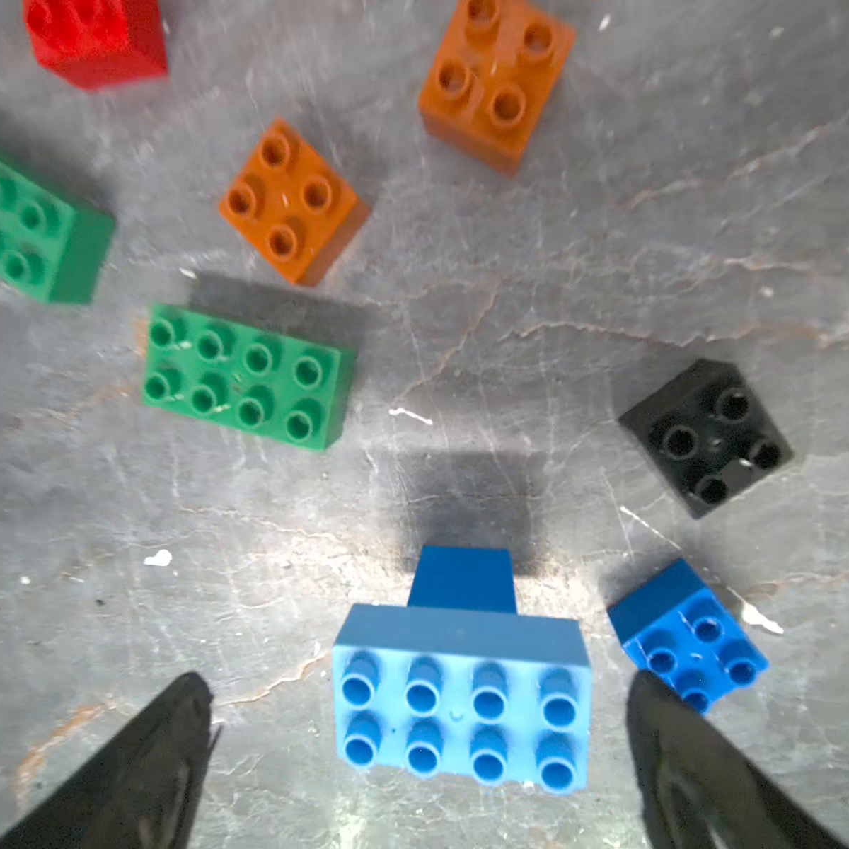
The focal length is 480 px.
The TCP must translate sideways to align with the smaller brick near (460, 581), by 1.2 centimeters to the right.
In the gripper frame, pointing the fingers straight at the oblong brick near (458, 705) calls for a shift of 0.9 centimeters to the right and 2.7 centimeters down.
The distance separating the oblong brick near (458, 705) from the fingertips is 3.2 centimeters.
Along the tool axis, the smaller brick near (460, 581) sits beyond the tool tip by 5.2 centimeters.
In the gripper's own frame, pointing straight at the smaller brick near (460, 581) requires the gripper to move down.
